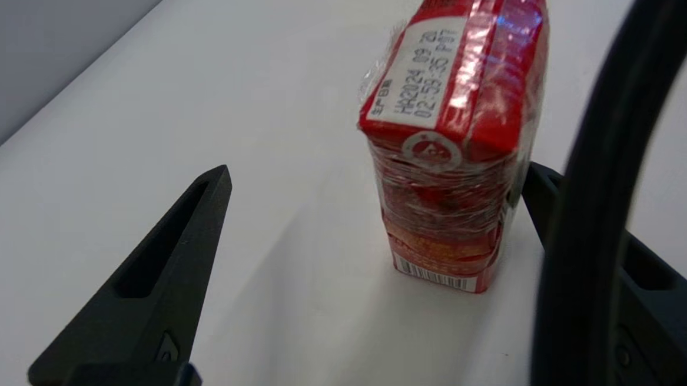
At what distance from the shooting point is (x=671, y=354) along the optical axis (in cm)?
6.2

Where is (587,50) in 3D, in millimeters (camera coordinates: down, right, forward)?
(-69, 118, 179)

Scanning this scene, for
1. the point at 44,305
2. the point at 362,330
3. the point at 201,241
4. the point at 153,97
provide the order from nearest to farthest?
1. the point at 201,241
2. the point at 362,330
3. the point at 44,305
4. the point at 153,97

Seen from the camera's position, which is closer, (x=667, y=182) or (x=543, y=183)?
(x=543, y=183)

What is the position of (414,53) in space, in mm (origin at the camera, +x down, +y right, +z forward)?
(-31, 16, 83)

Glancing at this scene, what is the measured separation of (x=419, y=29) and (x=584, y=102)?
119 millimetres

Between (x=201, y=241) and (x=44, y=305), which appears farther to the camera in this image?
(x=44, y=305)

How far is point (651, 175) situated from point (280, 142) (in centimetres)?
16.0

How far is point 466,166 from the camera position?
78 mm

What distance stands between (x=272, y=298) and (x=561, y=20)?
7.77 inches

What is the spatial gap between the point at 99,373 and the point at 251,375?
89 millimetres

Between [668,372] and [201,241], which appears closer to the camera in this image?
[668,372]

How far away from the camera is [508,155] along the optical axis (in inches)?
2.88

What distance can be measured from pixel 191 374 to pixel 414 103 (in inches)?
2.49

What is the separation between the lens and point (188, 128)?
0.21 m

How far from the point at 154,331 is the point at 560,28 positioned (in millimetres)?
218

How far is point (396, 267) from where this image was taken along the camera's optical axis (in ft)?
0.48

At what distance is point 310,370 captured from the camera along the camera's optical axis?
0.444 feet

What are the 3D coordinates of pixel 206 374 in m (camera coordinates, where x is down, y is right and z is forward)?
(0.068, -0.051, 0.143)

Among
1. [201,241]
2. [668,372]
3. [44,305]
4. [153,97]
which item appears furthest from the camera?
[153,97]

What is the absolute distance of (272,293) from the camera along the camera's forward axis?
6.03 inches

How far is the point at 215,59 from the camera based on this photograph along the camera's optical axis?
0.24 m

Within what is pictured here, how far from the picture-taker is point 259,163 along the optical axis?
18.9 centimetres
